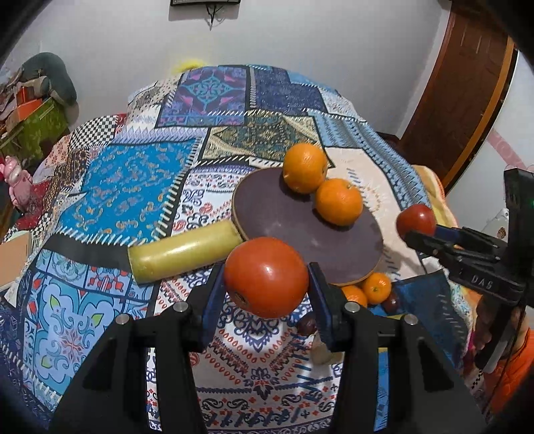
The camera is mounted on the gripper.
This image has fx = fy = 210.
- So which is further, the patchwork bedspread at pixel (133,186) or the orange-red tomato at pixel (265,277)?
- The patchwork bedspread
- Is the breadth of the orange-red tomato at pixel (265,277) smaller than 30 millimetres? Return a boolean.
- False
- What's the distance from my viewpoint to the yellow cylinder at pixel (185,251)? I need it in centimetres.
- 17 centimetres
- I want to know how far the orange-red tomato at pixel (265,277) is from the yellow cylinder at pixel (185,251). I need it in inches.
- 4 inches
